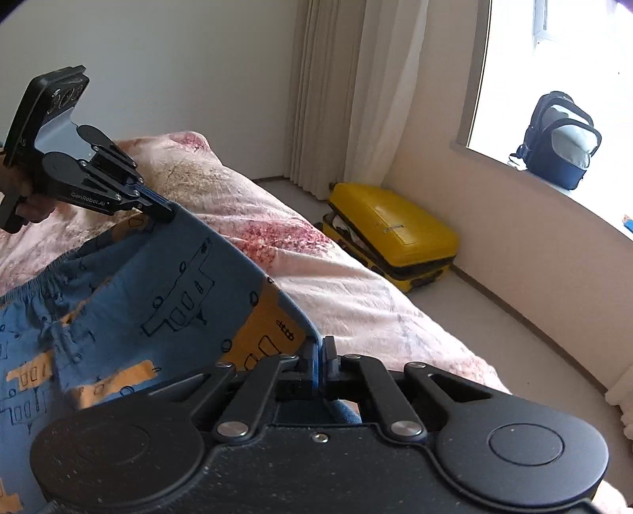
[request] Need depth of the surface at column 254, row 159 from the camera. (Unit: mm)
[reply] It's 2251 mm away.
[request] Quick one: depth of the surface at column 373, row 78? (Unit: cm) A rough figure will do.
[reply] I'd say 140 cm.
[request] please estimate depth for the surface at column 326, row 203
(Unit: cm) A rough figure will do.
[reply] 215 cm, roughly.
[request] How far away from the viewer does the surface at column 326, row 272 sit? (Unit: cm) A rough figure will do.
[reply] It's about 30 cm away.
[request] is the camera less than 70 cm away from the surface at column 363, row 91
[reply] No
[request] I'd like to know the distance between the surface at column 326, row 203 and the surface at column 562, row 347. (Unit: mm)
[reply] Somewhere around 1803 mm.
